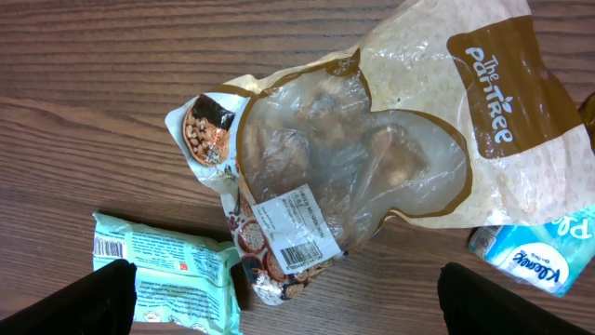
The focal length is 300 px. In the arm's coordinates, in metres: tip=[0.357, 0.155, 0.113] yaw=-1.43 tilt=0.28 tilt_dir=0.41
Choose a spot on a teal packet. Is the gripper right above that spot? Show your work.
Teal packet: at (184, 261)
Spot straight below the gripper: (306, 205)
Offset right in the image ≈ -0.085 m
Offset up in the image ≈ -0.048 m
Image right, in the arm's axes = (cos(yaw), sin(yaw)) = (cos(-1.43), sin(-1.43)) = (0.140, -0.990)
Image up, in the arm's axes = (-sin(yaw), cos(yaw)) = (0.990, 0.140)
Move = offset right × image right + offset up × image up = -0.085 × (0.140, -0.990) + (-0.048) × (0.990, 0.140) = (-0.059, 0.077) m
Goal = tip + move = (0.357, 0.155) + (-0.059, 0.077) = (0.298, 0.232) m
Length of the move = √((-0.059)² + 0.077²) = 0.097 m
Lined up (within 0.02 m)? 0.097 ≥ 0.02, so no
